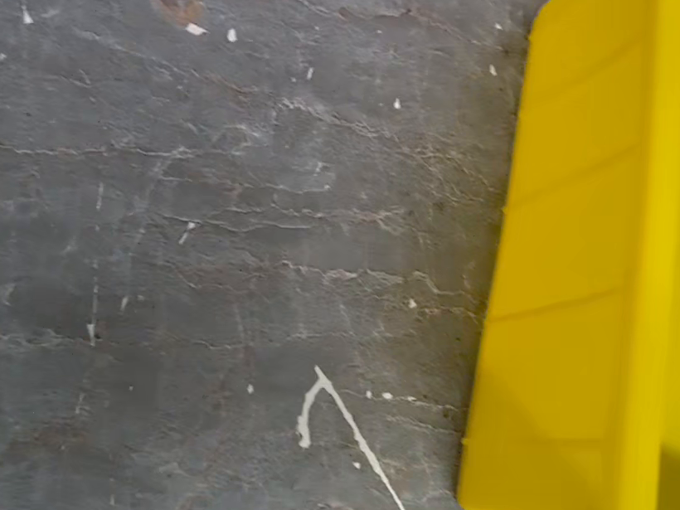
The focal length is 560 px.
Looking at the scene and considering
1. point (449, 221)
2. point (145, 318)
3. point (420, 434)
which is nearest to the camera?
point (145, 318)

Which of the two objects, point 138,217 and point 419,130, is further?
point 419,130

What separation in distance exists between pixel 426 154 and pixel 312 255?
2.72 inches

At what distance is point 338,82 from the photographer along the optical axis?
0.751ft

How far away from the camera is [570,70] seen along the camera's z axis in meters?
0.23

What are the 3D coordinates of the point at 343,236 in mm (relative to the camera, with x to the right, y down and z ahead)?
(0, -6, 210)

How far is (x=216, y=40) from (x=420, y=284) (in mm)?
117

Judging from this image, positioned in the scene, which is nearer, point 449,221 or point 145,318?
point 145,318

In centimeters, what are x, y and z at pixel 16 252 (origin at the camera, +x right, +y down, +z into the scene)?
(-9.9, -0.1, 15.9)

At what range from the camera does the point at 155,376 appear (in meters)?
0.17

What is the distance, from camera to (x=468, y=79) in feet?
0.85

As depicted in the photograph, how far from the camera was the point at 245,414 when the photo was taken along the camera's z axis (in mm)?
176

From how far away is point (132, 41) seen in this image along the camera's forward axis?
19.5 centimetres

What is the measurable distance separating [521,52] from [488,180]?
0.231ft

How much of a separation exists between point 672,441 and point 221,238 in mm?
202

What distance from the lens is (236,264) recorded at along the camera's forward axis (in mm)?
189

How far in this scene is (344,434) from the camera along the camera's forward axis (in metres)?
0.19

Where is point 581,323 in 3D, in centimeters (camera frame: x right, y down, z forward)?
(6.8, 1.9, 17.2)

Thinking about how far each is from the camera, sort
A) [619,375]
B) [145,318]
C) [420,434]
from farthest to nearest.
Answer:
[420,434] > [145,318] > [619,375]

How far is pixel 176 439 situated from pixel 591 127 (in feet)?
0.55

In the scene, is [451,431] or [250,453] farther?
[451,431]

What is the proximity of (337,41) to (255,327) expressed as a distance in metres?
0.12

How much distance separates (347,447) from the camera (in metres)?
0.19
